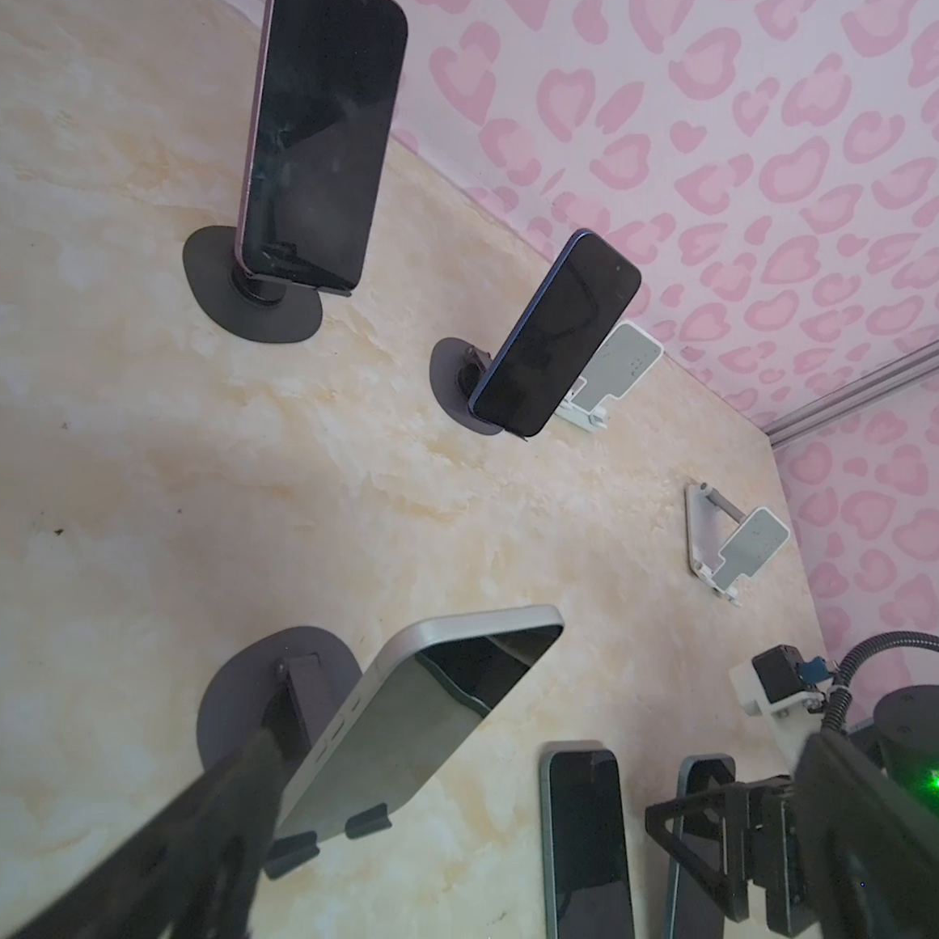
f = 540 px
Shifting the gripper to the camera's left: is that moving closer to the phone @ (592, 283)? No
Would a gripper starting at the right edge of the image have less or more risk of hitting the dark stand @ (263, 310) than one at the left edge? Less
